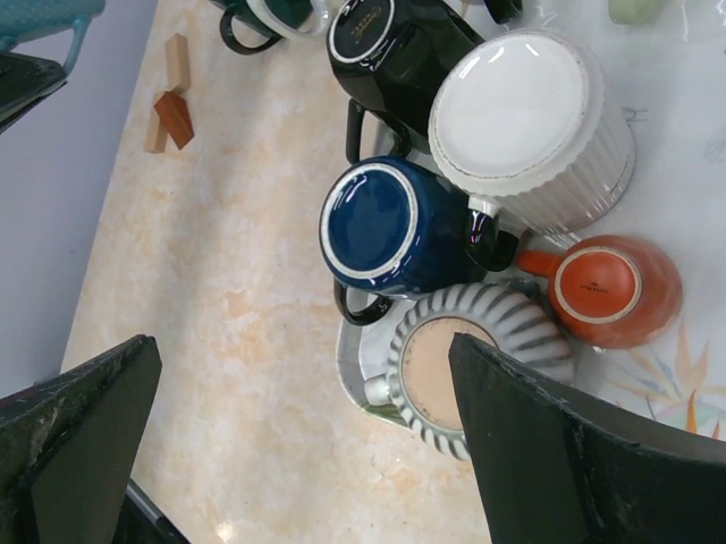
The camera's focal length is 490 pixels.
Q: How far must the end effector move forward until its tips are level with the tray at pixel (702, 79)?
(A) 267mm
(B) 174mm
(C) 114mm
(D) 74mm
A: (B)
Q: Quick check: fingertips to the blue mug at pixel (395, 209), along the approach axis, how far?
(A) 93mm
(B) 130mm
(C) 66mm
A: (B)
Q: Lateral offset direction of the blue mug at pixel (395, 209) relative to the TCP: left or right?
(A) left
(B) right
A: (B)
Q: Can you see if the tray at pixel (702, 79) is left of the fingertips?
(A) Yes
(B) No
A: (B)
